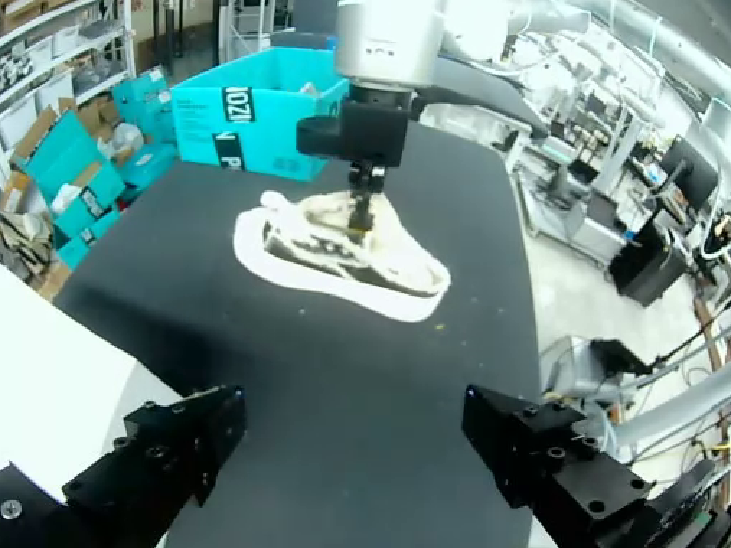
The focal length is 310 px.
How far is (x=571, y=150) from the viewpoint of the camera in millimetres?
2478

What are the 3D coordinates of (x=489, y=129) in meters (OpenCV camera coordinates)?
(1.297, -1.512, 2.735)

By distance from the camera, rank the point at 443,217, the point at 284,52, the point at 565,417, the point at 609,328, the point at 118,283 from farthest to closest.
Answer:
the point at 609,328 > the point at 284,52 > the point at 443,217 > the point at 118,283 > the point at 565,417

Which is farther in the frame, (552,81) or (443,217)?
(552,81)

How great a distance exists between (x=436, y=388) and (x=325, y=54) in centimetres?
77.3

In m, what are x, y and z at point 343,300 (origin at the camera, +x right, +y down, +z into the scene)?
(-0.026, 0.032, 0.363)

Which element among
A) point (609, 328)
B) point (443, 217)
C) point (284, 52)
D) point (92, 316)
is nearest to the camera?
point (92, 316)

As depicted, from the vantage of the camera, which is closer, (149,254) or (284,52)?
(149,254)

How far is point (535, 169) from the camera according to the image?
2.364m

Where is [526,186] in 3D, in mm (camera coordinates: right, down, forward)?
(1249, -680, 2055)

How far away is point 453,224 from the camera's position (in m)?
0.490

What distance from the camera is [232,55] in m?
2.612

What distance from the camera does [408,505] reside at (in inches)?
8.93

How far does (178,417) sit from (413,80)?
0.873 feet

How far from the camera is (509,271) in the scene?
1.460 feet

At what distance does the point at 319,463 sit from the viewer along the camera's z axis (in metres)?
0.242

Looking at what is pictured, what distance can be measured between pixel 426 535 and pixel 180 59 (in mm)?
3684

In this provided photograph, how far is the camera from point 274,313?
33.4 centimetres

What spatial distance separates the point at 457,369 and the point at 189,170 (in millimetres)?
548

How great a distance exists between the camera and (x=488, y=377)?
0.327m

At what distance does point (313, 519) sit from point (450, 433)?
16.4 cm

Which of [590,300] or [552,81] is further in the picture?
[552,81]

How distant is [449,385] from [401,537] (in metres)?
0.173
